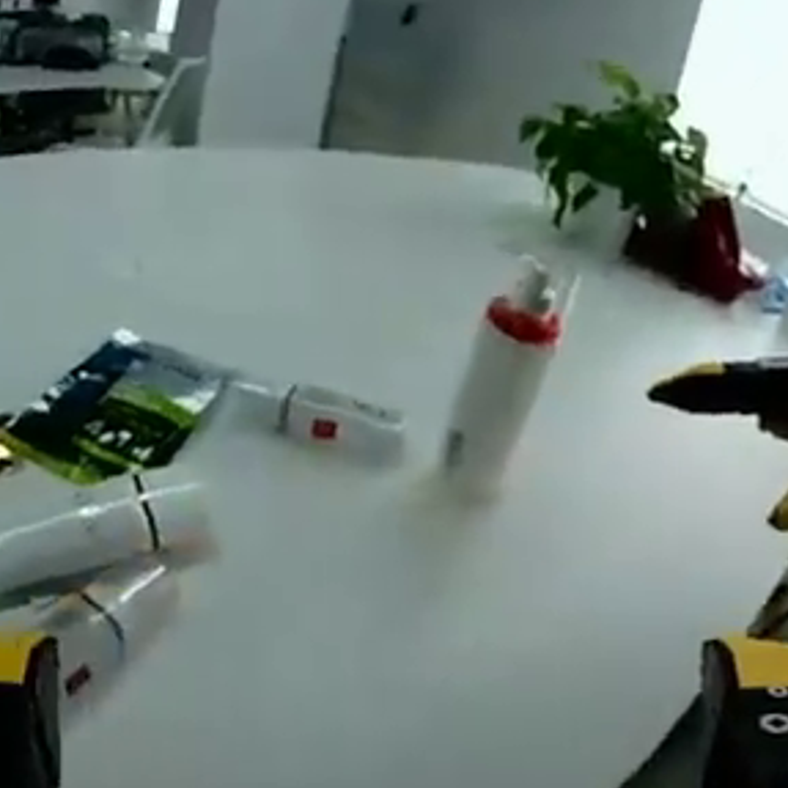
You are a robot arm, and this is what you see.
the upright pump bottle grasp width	0.045 m
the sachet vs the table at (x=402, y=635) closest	the table
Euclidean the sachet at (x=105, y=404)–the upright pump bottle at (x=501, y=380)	0.266 m
